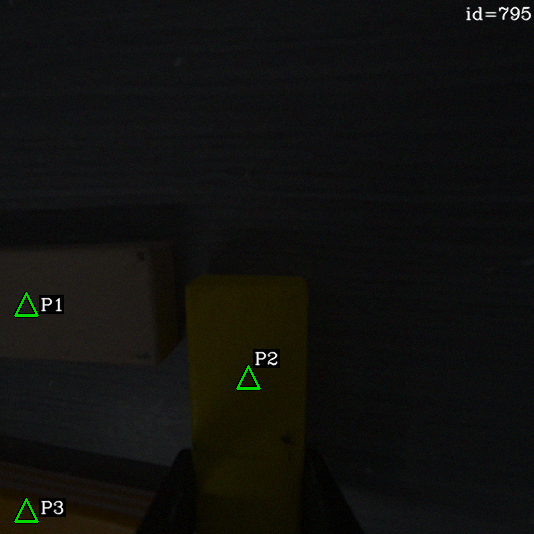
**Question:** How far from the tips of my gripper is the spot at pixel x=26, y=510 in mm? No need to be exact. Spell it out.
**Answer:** seventy-eight millimetres

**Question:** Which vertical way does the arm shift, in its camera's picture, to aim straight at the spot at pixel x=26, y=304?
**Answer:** up

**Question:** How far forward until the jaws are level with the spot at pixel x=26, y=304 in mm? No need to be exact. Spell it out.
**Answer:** sixteen millimetres

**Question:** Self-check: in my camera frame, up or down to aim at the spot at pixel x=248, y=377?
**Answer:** up

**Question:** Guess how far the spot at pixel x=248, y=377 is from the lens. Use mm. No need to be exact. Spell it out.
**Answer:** seventy-nine millimetres

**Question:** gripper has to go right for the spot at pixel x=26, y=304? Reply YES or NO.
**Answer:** NO

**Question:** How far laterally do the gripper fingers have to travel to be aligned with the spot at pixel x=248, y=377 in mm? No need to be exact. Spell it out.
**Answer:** two millimetres left

